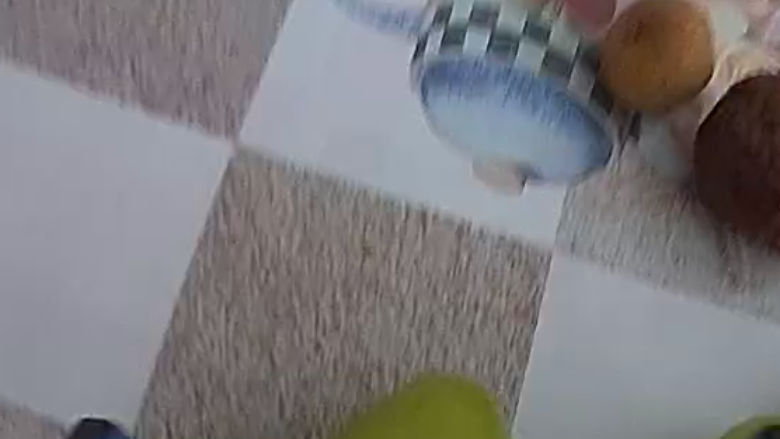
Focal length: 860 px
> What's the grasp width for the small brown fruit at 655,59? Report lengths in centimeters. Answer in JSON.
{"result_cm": 2.5}
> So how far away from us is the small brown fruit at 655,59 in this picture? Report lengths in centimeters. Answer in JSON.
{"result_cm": 16.8}
